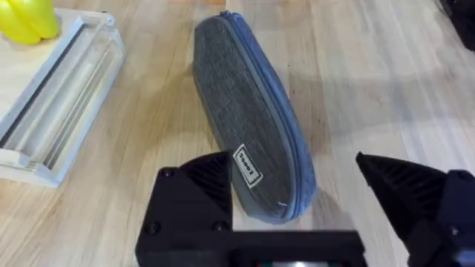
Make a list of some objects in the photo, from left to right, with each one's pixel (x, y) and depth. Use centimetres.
yellow bell pepper: [23, 21]; 24.5 cm
gray pencil case: [251, 115]; 22.3 cm

